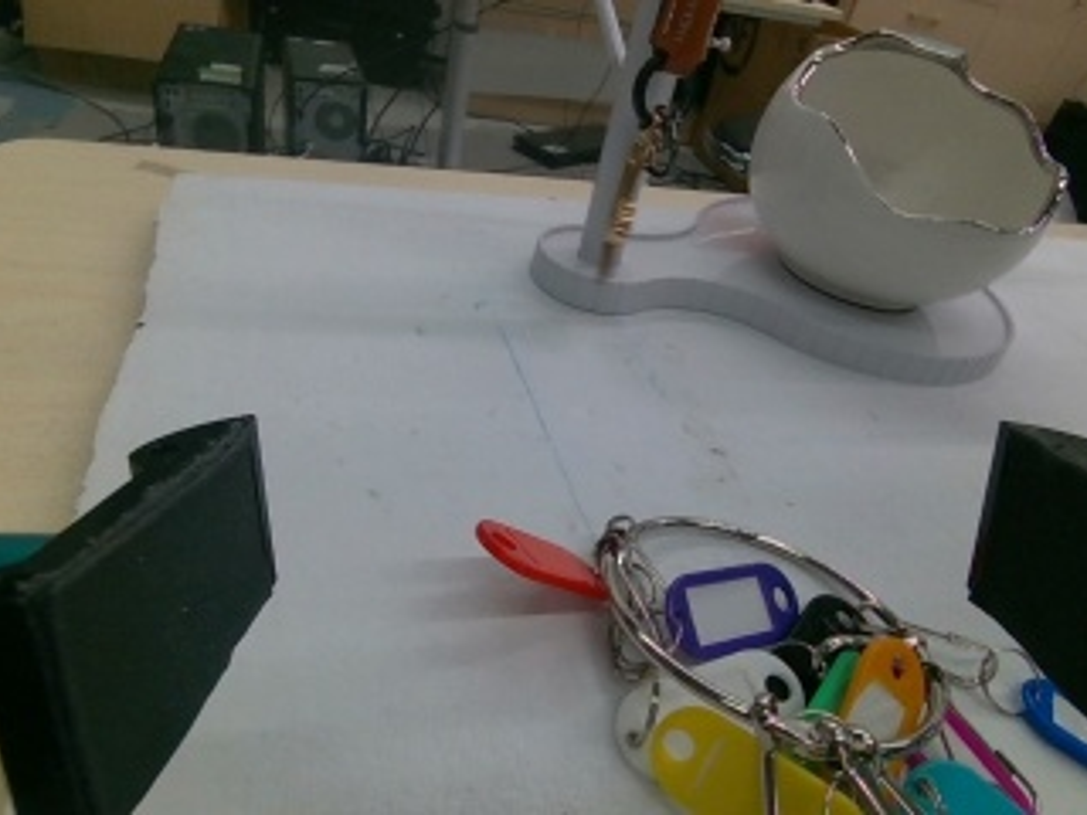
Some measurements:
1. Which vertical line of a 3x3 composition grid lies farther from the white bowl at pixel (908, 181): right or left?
left
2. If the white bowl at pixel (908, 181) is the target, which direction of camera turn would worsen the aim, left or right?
left
